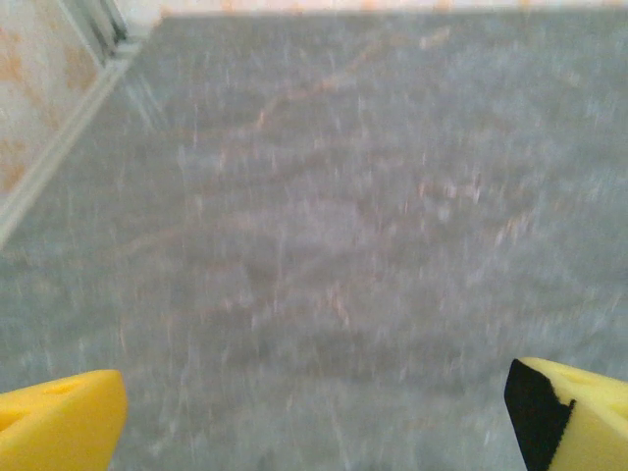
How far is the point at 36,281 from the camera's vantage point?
0.768 ft

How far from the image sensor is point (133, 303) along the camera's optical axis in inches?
8.59

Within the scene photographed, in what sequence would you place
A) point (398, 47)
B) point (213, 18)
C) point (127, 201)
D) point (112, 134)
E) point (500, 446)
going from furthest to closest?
point (213, 18) → point (398, 47) → point (112, 134) → point (127, 201) → point (500, 446)

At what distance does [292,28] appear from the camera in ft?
1.187

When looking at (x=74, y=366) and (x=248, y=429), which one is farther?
(x=74, y=366)

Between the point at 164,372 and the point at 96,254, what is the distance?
95mm

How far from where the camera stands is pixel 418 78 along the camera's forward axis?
11.86 inches

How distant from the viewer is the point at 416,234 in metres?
0.223

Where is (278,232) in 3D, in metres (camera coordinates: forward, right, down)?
(0.234, -0.019, -0.003)

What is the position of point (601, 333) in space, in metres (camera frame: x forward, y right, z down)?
(0.182, 0.139, 0.046)

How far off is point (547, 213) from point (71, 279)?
0.934 ft

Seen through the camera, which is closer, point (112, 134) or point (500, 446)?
point (500, 446)

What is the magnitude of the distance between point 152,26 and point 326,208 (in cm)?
32.2

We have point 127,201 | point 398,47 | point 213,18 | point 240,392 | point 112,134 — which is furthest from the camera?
point 213,18

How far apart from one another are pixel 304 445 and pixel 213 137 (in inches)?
8.50

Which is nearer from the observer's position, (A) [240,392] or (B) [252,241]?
(A) [240,392]

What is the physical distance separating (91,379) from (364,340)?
0.435 feet

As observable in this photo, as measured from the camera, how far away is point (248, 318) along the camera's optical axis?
8.09 inches

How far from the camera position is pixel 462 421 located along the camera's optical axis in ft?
0.550

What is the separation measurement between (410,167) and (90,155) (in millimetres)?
237

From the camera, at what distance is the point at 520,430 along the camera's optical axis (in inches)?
3.43

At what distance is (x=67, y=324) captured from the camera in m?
0.215

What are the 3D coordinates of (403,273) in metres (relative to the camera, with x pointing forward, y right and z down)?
(0.210, 0.051, 0.020)
